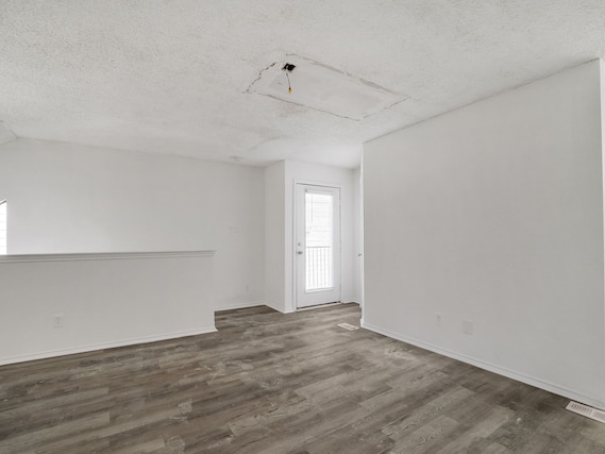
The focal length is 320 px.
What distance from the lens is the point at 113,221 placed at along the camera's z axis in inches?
191

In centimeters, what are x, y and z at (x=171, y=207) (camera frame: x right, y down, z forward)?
(-213, -31, 526)

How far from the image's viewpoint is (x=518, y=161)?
107 inches

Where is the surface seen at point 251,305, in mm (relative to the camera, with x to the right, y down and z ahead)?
(-930, 1449, 5855)

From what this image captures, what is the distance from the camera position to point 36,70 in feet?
8.54

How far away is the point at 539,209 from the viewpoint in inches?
101

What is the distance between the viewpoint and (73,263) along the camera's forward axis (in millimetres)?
3634

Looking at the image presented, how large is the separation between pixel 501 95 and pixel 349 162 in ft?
9.35

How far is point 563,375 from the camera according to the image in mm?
2397

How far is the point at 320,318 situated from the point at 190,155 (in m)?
3.37

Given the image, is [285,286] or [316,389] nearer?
[316,389]

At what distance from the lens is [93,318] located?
12.2 ft

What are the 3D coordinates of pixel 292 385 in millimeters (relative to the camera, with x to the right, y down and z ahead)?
(-78, 1362, 2719)

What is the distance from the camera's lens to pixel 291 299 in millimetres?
5372

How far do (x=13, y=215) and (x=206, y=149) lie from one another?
2622 millimetres

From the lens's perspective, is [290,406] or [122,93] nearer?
[290,406]

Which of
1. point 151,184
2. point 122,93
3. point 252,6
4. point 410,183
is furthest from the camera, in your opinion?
point 151,184

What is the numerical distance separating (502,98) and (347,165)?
3.10 meters

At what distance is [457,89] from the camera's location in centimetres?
282

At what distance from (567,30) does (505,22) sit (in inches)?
17.4

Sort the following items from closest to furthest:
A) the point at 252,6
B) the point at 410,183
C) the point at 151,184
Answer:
the point at 252,6
the point at 410,183
the point at 151,184

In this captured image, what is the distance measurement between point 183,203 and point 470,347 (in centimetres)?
459
